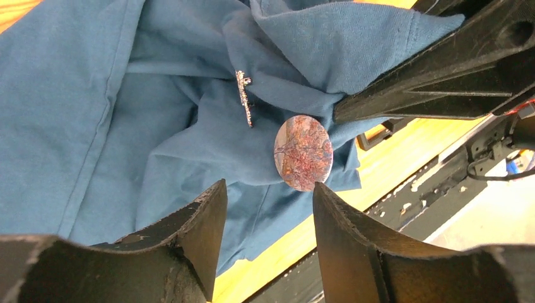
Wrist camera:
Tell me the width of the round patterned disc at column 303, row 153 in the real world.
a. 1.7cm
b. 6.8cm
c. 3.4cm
c.
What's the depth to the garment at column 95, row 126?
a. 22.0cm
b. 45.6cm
a.
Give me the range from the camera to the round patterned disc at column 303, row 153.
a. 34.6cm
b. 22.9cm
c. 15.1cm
c.
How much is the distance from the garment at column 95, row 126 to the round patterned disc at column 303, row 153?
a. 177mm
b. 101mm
a.
